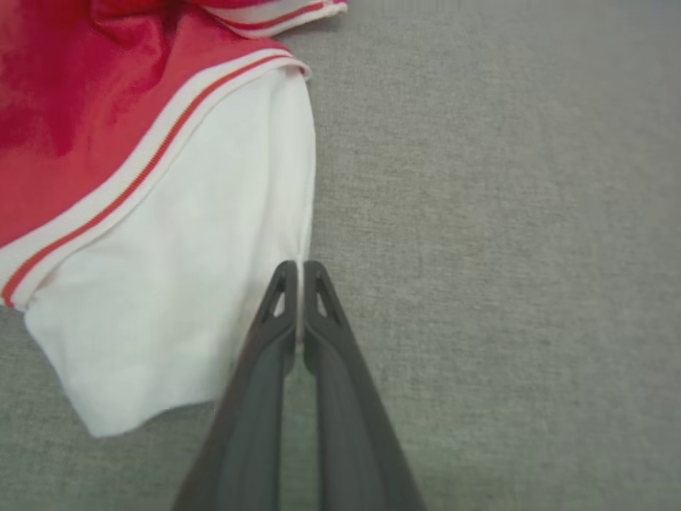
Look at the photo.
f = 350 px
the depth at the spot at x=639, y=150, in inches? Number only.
7.1
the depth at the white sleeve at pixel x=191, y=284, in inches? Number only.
4.1
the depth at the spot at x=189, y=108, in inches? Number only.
4.9
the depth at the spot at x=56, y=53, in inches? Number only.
4.6
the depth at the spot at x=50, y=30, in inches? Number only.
4.5
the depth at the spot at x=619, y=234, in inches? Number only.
6.1
